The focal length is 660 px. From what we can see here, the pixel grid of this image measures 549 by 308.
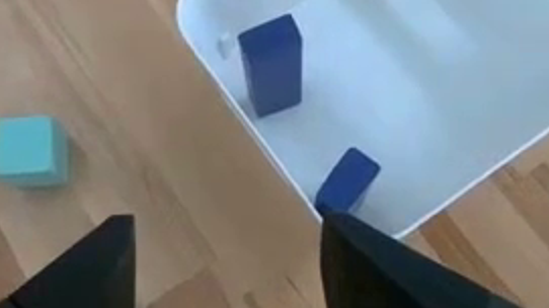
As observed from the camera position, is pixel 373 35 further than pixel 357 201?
Yes

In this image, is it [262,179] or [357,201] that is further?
[262,179]

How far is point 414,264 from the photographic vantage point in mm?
88

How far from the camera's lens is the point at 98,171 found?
341 mm

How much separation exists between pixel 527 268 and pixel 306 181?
0.110 meters

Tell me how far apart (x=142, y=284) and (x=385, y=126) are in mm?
147

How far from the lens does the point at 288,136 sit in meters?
0.345

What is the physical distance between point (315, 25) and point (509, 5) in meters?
0.101

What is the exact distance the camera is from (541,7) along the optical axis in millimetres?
362

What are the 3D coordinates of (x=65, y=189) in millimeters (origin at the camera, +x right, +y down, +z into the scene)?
(-111, 19, 338)

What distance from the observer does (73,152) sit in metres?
0.344

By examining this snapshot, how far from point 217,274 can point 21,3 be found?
0.638 feet

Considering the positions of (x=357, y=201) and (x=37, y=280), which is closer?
(x=37, y=280)

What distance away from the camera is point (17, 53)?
0.358 metres

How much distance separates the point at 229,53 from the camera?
13.69 inches

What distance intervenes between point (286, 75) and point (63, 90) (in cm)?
13.2

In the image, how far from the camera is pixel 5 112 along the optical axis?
1.145ft

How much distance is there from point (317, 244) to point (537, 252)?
0.103m

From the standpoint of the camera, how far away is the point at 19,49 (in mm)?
359

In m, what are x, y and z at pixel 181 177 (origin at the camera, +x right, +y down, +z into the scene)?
(-0.049, 0.012, 0.341)

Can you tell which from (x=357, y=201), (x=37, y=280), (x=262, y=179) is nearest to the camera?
(x=37, y=280)

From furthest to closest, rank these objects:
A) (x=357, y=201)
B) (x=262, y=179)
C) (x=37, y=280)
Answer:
(x=262, y=179), (x=357, y=201), (x=37, y=280)

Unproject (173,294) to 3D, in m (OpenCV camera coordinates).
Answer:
(-0.051, 0.070, 0.325)
